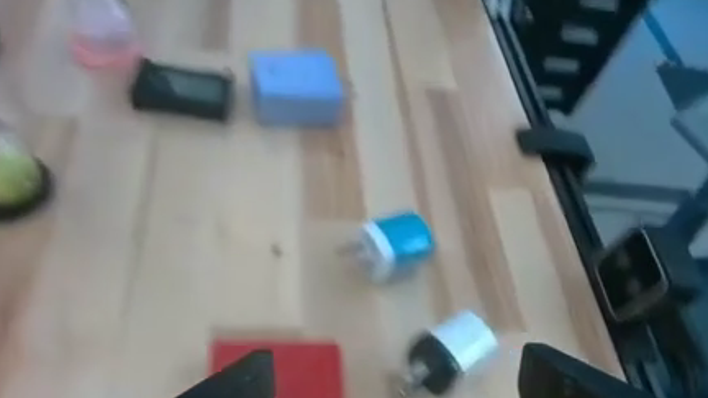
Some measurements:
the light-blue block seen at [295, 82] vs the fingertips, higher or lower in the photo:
Higher.
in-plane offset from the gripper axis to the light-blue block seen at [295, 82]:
Left: 0.051 meters, up: 0.058 meters.
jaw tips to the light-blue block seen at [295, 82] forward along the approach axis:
0.275 meters.
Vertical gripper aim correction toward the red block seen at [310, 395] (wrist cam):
Down.
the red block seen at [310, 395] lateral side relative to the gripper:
Left.
